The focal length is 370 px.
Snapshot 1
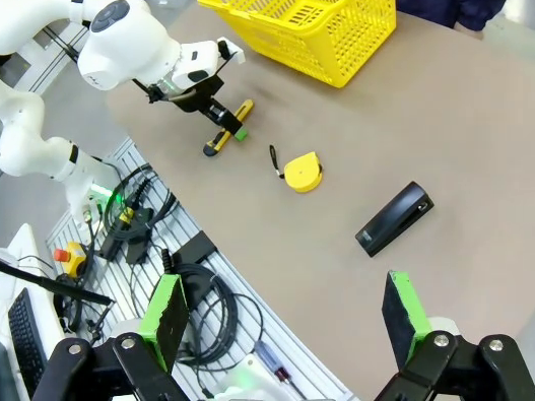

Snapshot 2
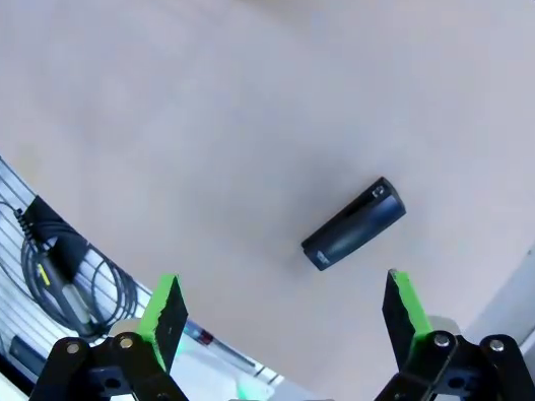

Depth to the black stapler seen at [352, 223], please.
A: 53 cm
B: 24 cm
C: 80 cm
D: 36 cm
D
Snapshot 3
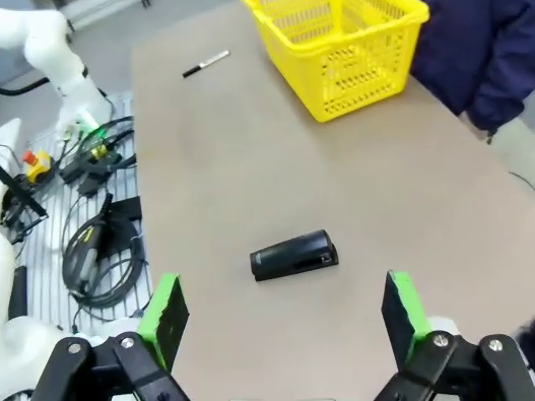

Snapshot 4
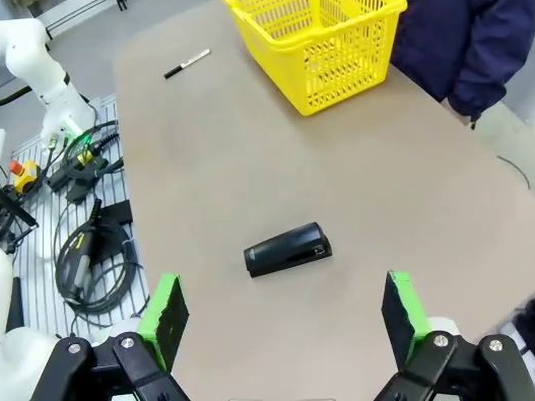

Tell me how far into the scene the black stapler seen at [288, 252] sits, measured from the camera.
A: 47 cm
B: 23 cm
A
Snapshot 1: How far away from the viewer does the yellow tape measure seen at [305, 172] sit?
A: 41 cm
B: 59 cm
B
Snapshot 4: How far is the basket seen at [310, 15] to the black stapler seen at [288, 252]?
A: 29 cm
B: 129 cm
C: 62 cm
C
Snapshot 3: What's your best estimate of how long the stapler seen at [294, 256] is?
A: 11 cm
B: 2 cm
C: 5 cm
A
